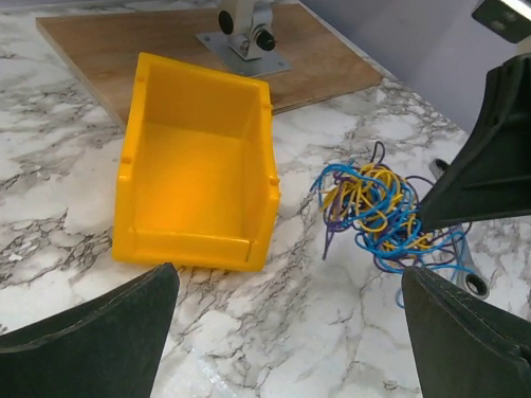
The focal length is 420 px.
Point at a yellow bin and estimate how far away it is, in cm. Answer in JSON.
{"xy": [197, 181], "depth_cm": 40.9}
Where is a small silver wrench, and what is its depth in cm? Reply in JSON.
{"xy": [472, 282], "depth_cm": 47.8}
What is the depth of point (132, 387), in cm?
11.2
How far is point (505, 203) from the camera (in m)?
0.273
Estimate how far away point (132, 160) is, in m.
0.302
